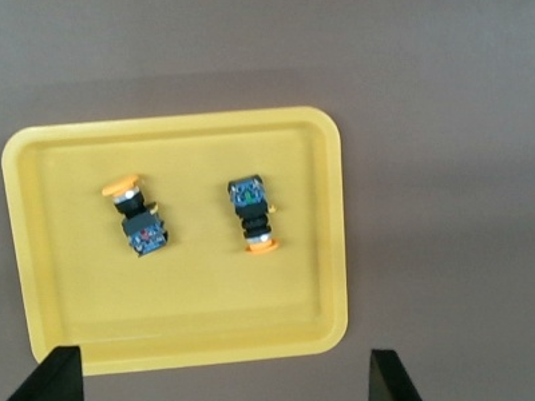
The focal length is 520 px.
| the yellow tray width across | 332 millimetres |
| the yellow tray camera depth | 567 millimetres |
